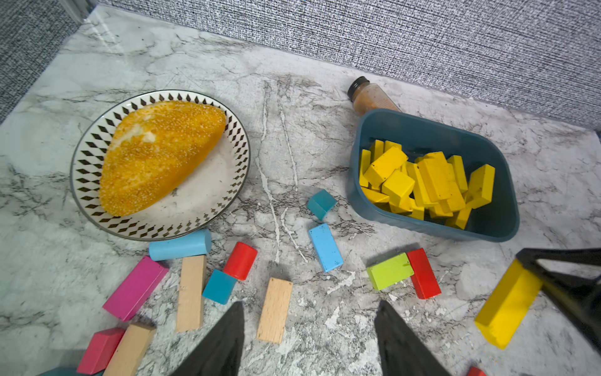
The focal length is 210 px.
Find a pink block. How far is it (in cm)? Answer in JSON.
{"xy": [126, 300], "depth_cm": 22.7}
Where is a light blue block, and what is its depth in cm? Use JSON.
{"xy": [326, 248], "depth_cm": 28.1}
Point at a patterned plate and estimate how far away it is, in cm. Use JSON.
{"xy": [203, 196], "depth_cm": 28.5}
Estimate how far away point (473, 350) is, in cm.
27.7
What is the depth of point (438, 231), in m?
0.27
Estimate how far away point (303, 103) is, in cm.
37.6
